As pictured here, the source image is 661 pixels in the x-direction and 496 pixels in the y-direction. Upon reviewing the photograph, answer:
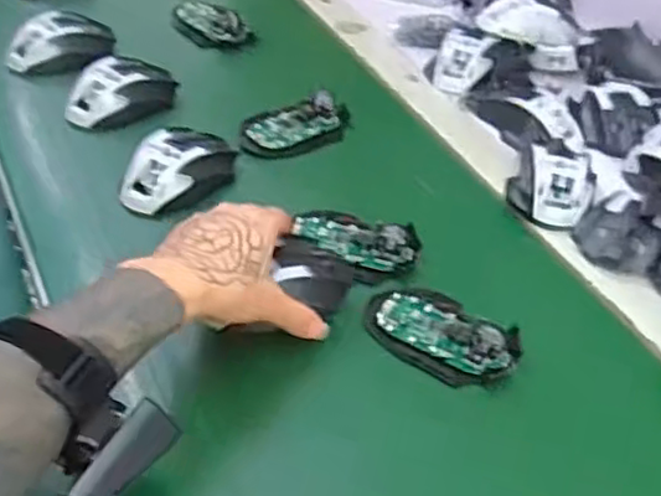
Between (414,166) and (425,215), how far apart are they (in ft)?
0.197

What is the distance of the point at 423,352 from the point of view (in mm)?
580

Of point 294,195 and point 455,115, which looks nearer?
point 294,195

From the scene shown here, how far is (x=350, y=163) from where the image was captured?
790 mm

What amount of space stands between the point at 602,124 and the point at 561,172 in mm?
129

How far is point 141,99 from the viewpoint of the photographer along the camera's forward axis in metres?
0.822

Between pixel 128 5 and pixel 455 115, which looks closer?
pixel 455 115

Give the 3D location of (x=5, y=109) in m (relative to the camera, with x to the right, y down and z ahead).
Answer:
(-0.323, -0.134, 0.818)

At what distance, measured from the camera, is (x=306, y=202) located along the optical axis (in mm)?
748

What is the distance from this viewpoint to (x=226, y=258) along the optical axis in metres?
0.503

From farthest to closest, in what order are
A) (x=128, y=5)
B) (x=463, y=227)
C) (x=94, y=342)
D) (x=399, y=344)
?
(x=128, y=5), (x=463, y=227), (x=399, y=344), (x=94, y=342)

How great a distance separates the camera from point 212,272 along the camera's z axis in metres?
0.493

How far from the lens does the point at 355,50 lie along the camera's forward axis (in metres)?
0.946

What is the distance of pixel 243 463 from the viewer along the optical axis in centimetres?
56.8

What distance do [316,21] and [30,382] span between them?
70.3 centimetres

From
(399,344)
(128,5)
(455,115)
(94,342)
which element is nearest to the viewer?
(94,342)

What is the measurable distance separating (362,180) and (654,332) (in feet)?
0.967

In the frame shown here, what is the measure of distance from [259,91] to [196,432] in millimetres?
450

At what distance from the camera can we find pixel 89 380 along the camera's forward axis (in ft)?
1.312

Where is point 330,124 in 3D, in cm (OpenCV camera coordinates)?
(0.0, -11.7, 81.2)

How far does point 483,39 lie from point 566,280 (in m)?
0.343

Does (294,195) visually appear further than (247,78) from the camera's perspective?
No

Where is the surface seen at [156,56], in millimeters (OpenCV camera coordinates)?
(-192, -207, 922)
